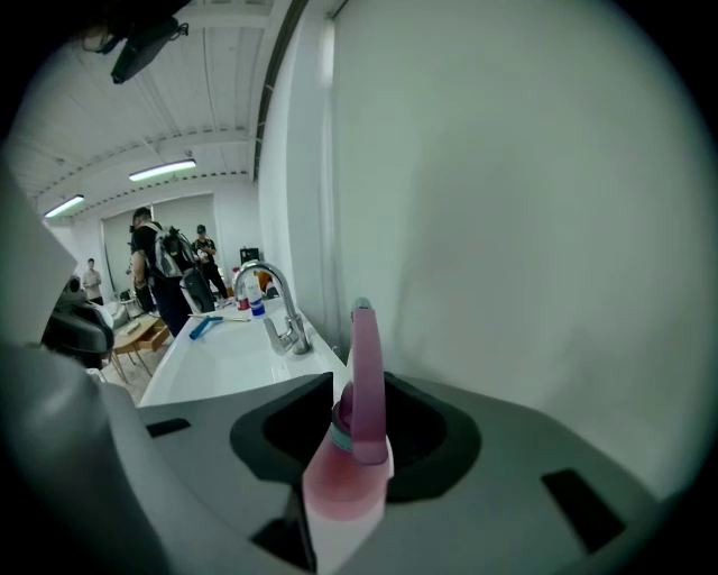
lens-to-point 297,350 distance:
41.9 centimeters
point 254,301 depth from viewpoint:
66.2 centimeters
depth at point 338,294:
74.3 centimeters
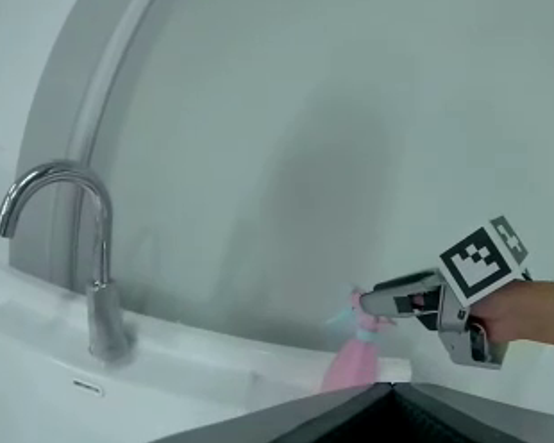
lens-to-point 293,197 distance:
60.0 centimeters
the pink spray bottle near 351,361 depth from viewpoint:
34.3 centimeters
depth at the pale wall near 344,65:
56.4 centimeters
